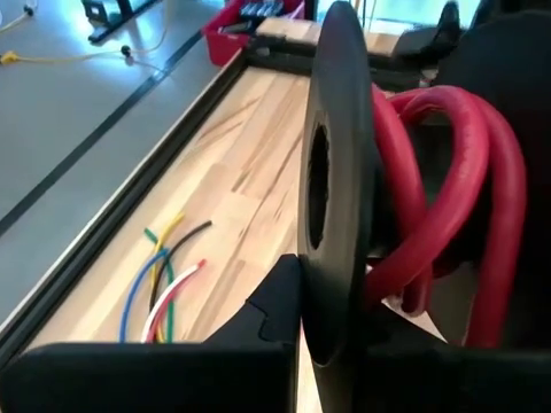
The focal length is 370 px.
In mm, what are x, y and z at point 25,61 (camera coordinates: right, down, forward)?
(-1630, -948, 2344)

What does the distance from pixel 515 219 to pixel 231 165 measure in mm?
433

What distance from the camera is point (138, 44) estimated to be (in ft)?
7.891

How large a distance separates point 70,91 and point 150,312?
2.196 metres

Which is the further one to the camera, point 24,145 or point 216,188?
point 24,145

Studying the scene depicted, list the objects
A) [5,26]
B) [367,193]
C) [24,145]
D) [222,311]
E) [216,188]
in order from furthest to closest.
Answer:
[5,26] > [24,145] > [216,188] > [222,311] > [367,193]

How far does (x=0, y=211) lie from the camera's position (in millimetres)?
1557

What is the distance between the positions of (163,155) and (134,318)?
22.1 cm

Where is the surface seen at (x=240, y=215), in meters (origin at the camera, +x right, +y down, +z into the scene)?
(-0.042, 0.010, 0.438)

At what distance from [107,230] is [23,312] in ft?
0.379

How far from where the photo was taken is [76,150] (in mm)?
1777

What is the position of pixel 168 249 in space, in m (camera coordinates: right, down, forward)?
(-0.119, 0.048, 0.406)

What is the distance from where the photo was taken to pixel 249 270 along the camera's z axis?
39.2cm

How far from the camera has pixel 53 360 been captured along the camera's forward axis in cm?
3.3

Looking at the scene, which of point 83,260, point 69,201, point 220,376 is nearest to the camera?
point 220,376

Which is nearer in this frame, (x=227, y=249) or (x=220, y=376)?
(x=220, y=376)

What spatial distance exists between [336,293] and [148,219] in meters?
0.404

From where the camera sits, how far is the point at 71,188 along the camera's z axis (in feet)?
5.330

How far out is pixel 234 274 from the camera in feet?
1.274

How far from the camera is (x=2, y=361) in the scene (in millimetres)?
328

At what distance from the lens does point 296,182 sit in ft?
1.529

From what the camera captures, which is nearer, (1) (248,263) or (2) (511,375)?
(2) (511,375)

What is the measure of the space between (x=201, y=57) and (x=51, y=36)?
121.1 centimetres
